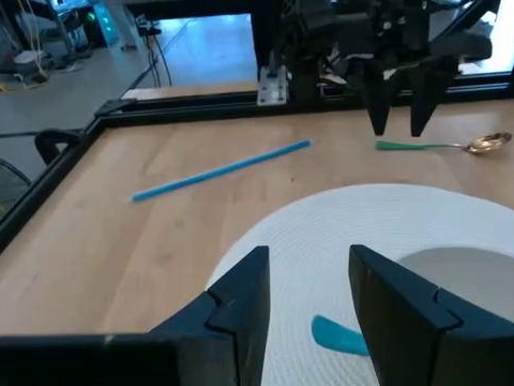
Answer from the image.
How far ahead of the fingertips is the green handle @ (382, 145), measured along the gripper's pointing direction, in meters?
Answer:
0.395 m.
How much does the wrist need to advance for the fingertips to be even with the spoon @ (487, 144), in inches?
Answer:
It's 14.0 in.
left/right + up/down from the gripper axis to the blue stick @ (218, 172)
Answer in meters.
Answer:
Aligning the claw with the blue stick @ (218, 172) in the tool frame takes 0.088 m to the left and 0.075 m down.
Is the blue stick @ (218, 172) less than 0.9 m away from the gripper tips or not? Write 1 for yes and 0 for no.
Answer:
1
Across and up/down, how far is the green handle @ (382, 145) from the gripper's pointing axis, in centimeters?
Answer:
You'd move 14.2 cm to the right and 4.5 cm down.
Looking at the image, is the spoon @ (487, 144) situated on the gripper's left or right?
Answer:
I'm going with right.
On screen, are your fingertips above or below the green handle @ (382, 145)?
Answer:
The fingertips appear below the green handle @ (382, 145) in the image.
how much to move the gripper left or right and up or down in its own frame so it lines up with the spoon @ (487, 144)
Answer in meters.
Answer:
The in-plane displacement from the gripper axis to the spoon @ (487, 144) amounts to 0.270 m to the right and 0.035 m down.
